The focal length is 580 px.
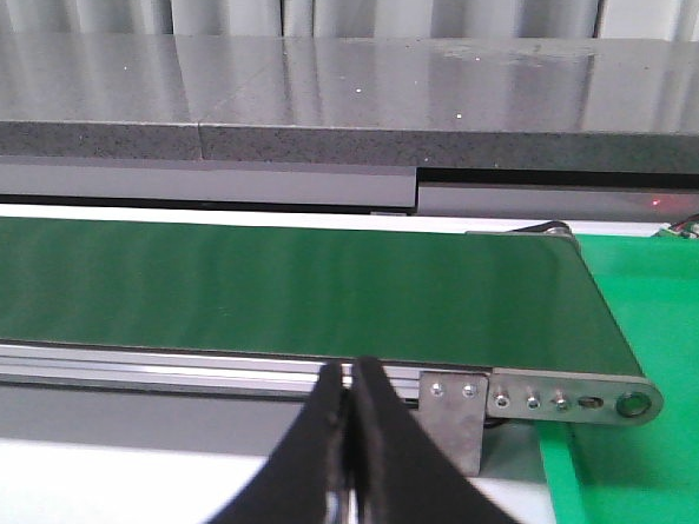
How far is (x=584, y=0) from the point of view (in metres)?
1.063

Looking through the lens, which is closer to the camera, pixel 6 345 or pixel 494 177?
pixel 6 345

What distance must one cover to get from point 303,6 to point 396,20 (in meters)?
0.183

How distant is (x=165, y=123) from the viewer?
58.9 centimetres

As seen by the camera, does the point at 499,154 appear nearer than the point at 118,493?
No

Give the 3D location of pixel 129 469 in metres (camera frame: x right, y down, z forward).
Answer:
(-0.124, 0.116, 0.331)

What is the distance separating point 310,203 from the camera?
62.2 centimetres

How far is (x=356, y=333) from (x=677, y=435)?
0.192 m

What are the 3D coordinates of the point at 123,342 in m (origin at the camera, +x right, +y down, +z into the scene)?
(-0.122, 0.043, 0.315)

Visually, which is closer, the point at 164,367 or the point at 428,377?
the point at 428,377

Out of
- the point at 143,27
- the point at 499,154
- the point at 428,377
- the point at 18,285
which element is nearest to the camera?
the point at 428,377

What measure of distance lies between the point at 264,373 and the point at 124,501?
0.332 ft

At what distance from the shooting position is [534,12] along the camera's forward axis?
110.0cm

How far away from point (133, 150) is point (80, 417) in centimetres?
32.2

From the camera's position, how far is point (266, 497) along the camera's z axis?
2.81 inches

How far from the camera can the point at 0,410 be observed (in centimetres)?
37.4

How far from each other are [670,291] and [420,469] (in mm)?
459

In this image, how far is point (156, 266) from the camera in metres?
0.386

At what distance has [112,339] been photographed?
0.317m

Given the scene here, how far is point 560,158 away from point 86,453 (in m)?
0.462

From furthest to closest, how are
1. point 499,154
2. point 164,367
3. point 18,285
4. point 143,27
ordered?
point 143,27 > point 499,154 > point 18,285 > point 164,367

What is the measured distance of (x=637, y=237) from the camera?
0.485 m

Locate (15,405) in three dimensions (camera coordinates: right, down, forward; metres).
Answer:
(-0.214, 0.092, 0.378)
